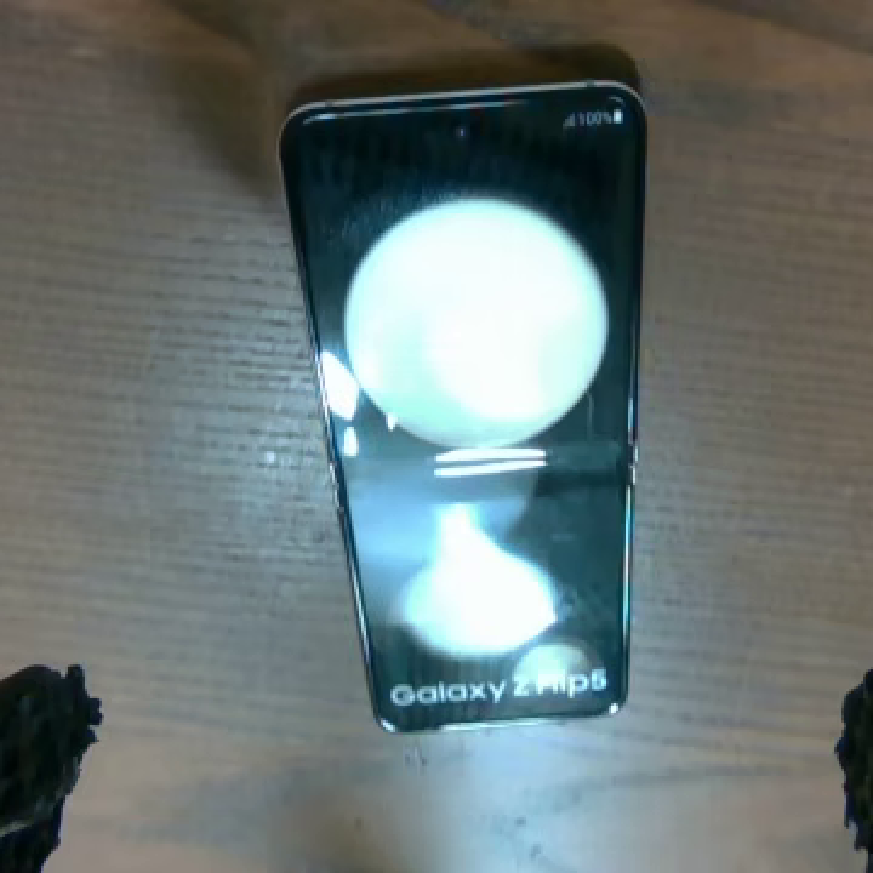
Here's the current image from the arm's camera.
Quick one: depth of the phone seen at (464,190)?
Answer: 6 inches
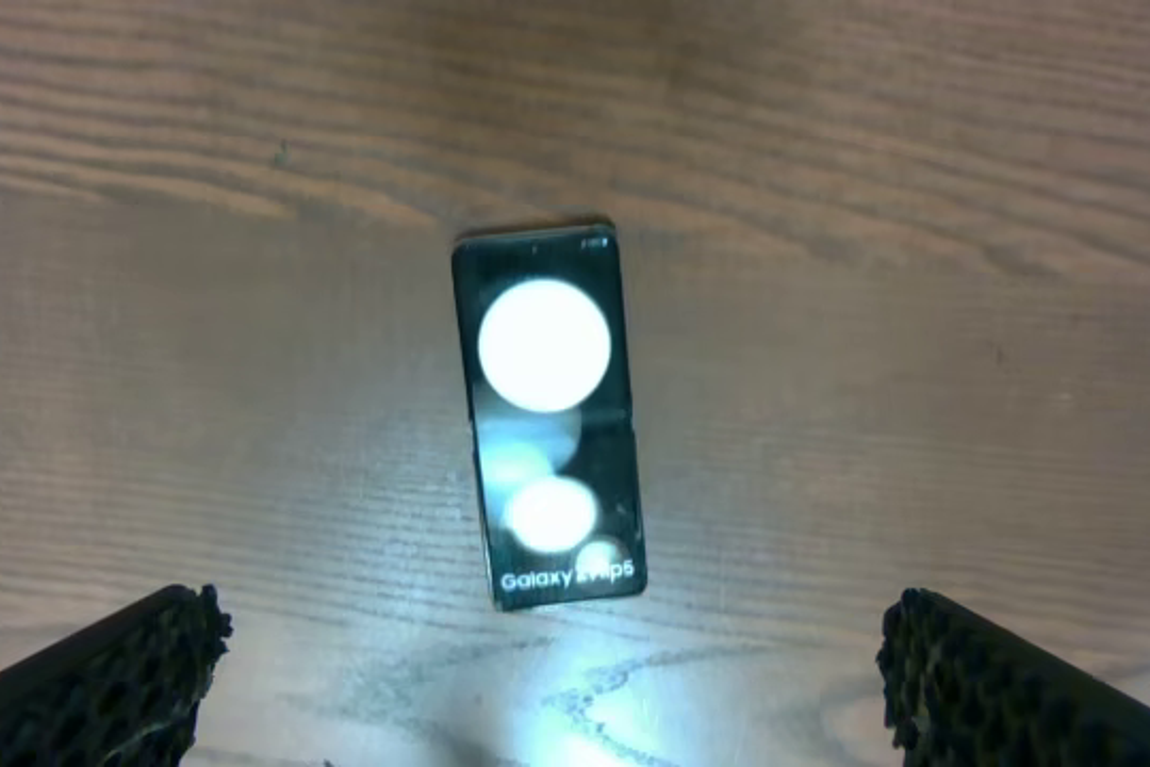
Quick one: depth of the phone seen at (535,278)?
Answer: 11 inches
